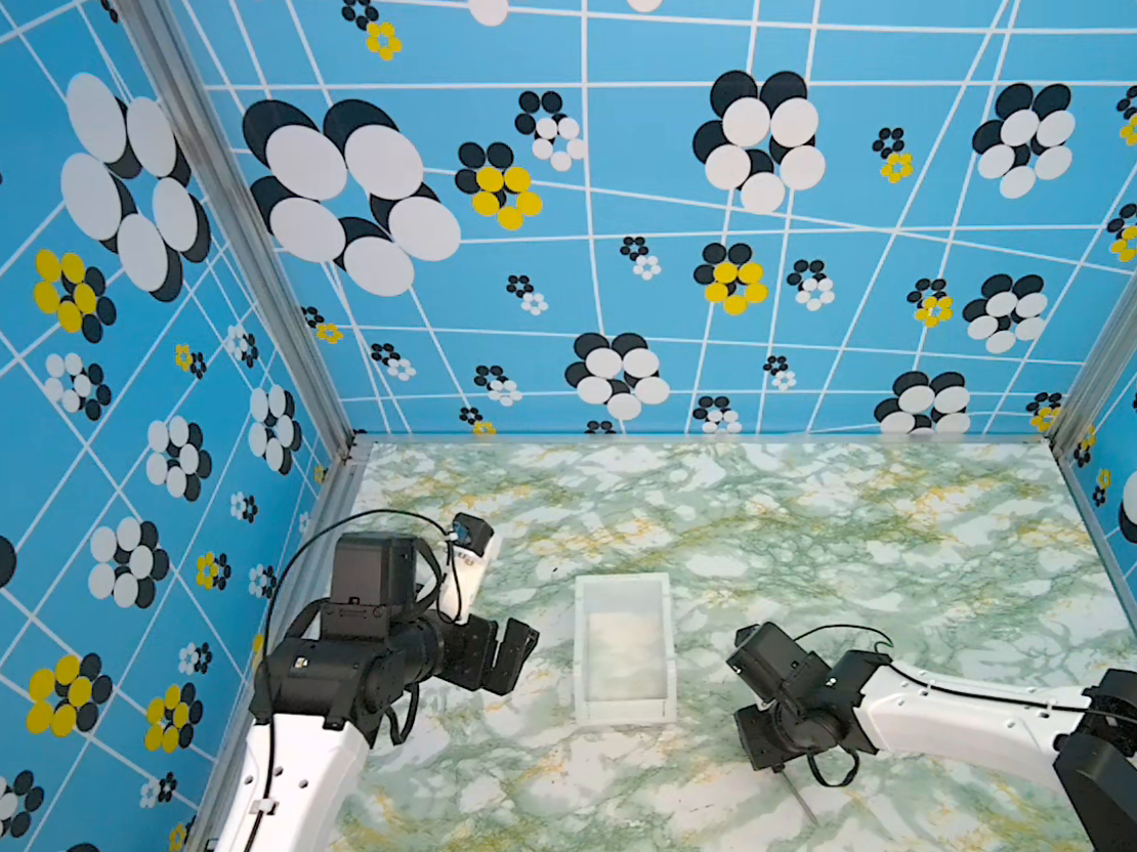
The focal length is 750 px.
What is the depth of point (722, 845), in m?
0.836
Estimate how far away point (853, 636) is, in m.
0.995
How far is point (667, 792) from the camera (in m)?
0.873
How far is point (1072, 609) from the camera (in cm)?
101.9
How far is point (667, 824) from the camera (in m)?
0.847
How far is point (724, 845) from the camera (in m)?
0.837
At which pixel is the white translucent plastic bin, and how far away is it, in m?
(626, 652), 0.982 m
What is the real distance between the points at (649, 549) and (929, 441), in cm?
51.5
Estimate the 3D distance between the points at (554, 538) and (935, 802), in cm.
60.2
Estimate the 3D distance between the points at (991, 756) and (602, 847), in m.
0.463
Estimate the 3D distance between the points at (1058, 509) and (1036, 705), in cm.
71.3
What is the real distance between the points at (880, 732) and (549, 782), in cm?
42.8
